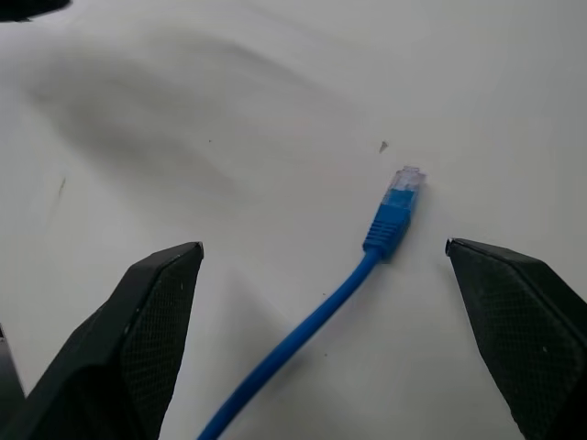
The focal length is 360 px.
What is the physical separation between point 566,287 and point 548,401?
21 millimetres

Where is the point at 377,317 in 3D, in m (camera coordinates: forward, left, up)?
(0.112, -0.027, -0.030)

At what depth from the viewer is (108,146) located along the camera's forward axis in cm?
19.0

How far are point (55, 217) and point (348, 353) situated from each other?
0.481 feet

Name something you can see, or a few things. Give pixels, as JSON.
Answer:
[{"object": "cable", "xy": [385, 221]}]

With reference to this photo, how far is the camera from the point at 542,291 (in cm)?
6.7

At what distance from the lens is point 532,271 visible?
0.236 feet

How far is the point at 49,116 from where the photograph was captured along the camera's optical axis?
0.709ft

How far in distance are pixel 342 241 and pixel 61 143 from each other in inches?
6.60

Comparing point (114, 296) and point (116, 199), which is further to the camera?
point (116, 199)

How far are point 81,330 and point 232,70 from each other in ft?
0.60

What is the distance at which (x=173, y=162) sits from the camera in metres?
0.17

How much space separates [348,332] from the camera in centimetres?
11.0

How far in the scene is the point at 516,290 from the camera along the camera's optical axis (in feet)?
0.23

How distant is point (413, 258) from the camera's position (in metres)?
0.12

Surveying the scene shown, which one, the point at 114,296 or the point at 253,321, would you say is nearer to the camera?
the point at 114,296

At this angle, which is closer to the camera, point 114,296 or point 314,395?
point 114,296

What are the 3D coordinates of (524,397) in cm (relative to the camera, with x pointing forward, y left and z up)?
(6.9, -4.5, -3.4)
